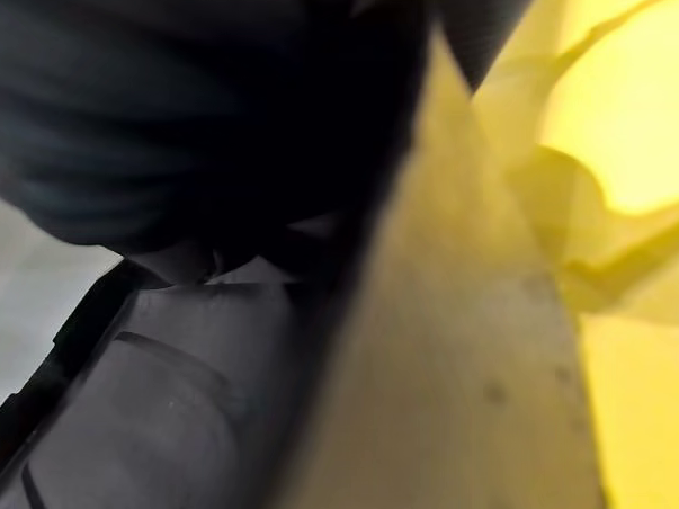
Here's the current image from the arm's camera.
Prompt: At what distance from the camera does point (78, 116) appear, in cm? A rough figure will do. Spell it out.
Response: eight centimetres

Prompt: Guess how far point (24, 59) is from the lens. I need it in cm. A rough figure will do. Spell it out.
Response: seven centimetres

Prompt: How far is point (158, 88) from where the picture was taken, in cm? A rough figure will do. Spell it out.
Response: eight centimetres

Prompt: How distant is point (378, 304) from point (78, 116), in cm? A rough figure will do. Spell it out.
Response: eight centimetres

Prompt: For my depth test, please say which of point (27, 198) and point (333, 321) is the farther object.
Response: point (27, 198)

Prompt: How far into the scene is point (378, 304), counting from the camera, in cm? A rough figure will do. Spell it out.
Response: nine centimetres

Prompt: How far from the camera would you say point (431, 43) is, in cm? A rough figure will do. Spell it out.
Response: nine centimetres

